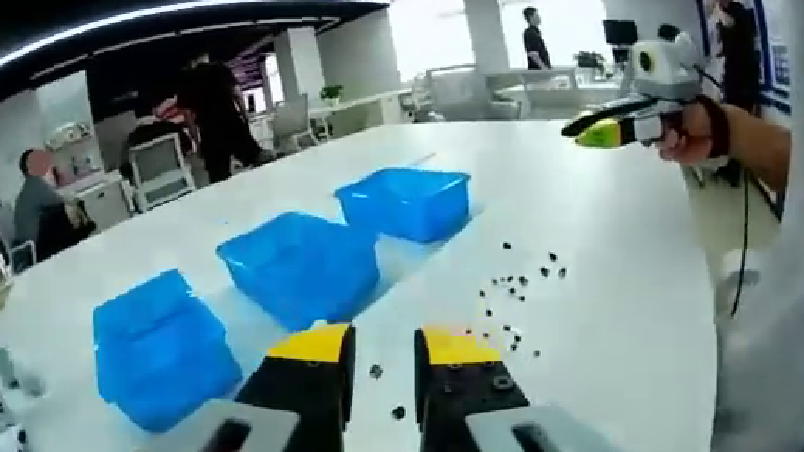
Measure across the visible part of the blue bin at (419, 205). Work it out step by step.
True size ≈ 18.6 cm
Edge pixels: (337, 199), (469, 209)
Apparent size = √((469 - 337)² + (209 - 199)²) = 132 px
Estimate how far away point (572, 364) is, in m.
0.171
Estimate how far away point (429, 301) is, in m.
0.286
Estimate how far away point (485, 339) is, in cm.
22.3
